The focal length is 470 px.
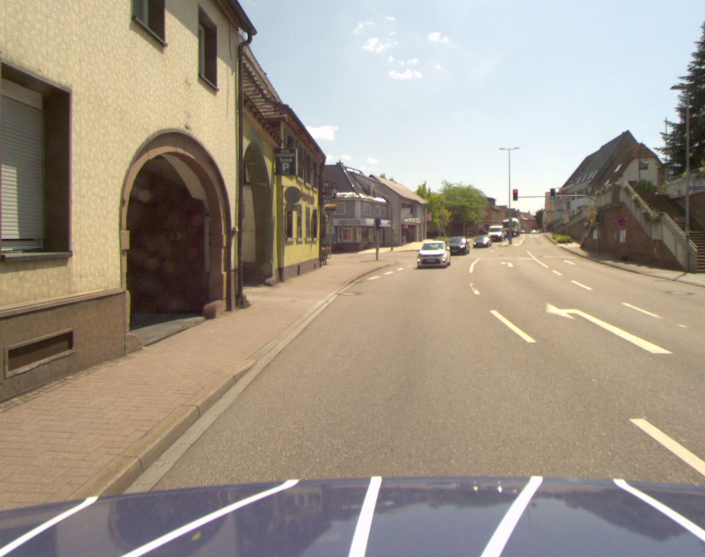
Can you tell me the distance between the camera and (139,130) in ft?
20.9

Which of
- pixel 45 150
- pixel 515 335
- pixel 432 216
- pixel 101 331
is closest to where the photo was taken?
pixel 45 150

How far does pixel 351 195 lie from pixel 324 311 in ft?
149

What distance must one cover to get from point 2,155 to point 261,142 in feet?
31.6

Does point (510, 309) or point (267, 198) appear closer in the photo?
point (510, 309)

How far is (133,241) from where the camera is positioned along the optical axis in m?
9.95

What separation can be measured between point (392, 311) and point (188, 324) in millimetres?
4432

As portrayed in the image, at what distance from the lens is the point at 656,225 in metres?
24.8

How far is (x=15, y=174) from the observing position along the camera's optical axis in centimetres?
472

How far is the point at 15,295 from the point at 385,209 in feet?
201

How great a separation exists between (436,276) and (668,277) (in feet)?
31.2

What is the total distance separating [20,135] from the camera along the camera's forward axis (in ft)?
15.6

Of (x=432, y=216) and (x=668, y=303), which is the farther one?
(x=432, y=216)

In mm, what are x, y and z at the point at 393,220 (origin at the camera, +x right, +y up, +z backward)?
(5011, 6761, -54423)

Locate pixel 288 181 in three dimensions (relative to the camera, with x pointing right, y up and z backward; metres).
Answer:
(-2.28, 3.56, -17.17)

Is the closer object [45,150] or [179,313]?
[45,150]

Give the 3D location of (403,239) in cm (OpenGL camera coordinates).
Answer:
(724, 544, -6458)

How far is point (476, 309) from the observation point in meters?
10.8

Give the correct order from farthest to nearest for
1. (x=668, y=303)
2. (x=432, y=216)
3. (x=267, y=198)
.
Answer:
(x=432, y=216) → (x=267, y=198) → (x=668, y=303)

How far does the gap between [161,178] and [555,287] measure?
12.1 metres

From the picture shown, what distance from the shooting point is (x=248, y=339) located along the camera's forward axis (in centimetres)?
830

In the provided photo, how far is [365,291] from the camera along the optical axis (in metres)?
15.5

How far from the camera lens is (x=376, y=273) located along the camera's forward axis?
2270 centimetres
